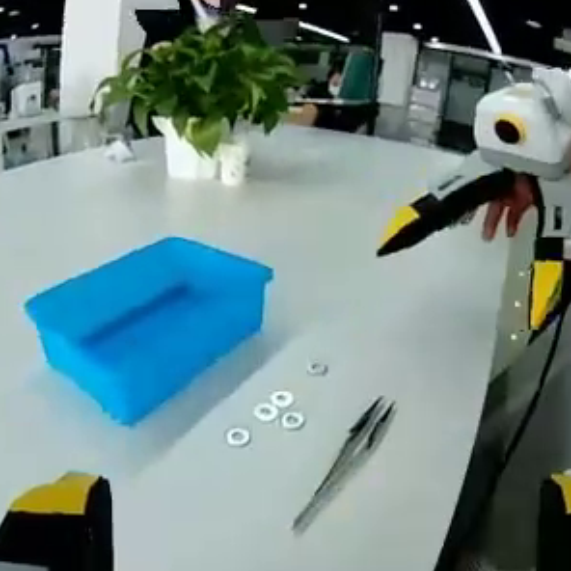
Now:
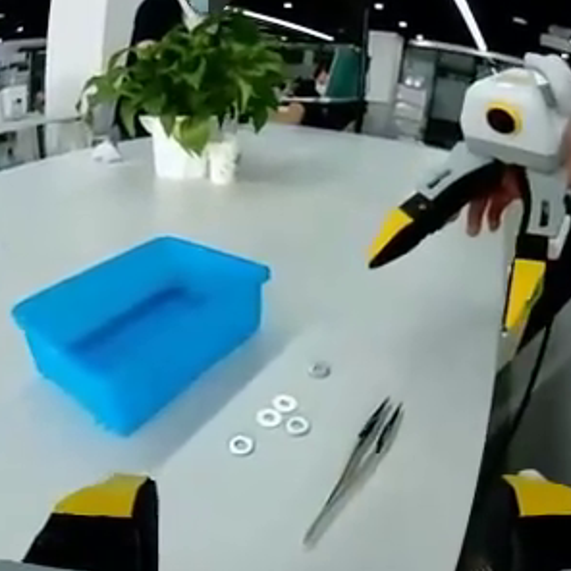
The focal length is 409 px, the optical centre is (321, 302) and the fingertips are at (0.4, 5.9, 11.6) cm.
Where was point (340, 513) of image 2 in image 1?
[328, 505]
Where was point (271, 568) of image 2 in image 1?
[259, 557]
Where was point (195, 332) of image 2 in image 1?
[200, 329]
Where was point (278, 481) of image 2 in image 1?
[271, 472]
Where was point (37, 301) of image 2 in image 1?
[48, 297]
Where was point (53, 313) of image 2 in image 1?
[63, 309]
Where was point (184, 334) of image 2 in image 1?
[189, 331]
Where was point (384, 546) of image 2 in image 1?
[369, 539]
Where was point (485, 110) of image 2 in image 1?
[492, 122]
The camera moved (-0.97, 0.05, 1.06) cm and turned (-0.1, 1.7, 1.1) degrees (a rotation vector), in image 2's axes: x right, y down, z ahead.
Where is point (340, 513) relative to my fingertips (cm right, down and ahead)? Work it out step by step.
Match in image 1: (328, 505)
Lens distortion: large, but it has little effect on this depth
With the camera's turn undone = (328, 505) rotated by (0.1, -1.7, -1.1) degrees = (320, 504)
Shift in x = 320 − 340 = -20 px
Pixels from centre = 320 − 321 = -1 px
Depth = (focal length × move right − pixels from centre × move ahead) ÷ shift = (409 × (-0.97) − (-1) × 1.06) ÷ (-20) = (-396.73 − (-1.06)) ÷ (-20) = -395.67 ÷ (-20) = 19.8 cm
Right of the camera ≈ 1.0 cm
Down from the camera ≈ 11.3 cm
From the fingertips = (right, down, depth) − fingertips = (1.0, 11.3, 19.8) − (0.4, 5.9, 11.6) = (0.6, 5.4, 8.2) cm
Would the fingertips close on that exact spot? no
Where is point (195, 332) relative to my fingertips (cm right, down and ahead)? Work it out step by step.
Match in image 1: (200, 329)
Lens distortion: small
With the camera's turn undone = (200, 329) rotated by (0.1, -1.7, -1.1) degrees = (187, 331)
Shift in x = 187 − 195 = -8 px, too small to triangulate
Depth by eye ≈ 24.9 cm
Right of the camera ≈ -7.9 cm
Down from the camera ≈ 1.9 cm
From the fingertips = (right, down, depth) − fingertips = (-7.9, 1.9, 24.9) − (0.4, 5.9, 11.6) = (-8.3, -4.0, 13.3) cm
Would the fingertips close on that exact spot? no
